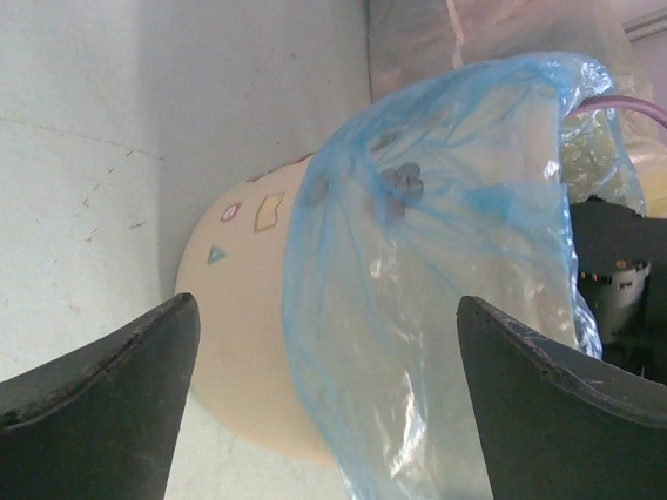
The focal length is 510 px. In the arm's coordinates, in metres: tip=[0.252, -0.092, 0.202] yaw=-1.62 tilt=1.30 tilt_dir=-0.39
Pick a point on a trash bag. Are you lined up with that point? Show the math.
Trash bag: pixel (460, 13)
Where the gripper would land if it went straight down: (42, 337)
Error right in the image ≈ 0.287 m
Error up in the image ≈ 0.320 m
Image right, in the arm's axes = (cos(yaw), sin(yaw)) = (cos(-1.62), sin(-1.62)) = (-0.049, -0.999)
Image up, in the arm's axes = (-sin(yaw), cos(yaw)) = (0.999, -0.049)
Move = error right · image right + error up · image up = 0.287 · (-0.049, -0.999) + 0.320 · (0.999, -0.049) = (0.306, -0.302) m
Target = tip + move = (0.252, -0.092) + (0.306, -0.302) = (0.558, -0.394) m
Distance to move = √(0.306² + (-0.302)²) = 0.430 m
Lined up (within 0.02 m)? 0.430 ≥ 0.02, so no
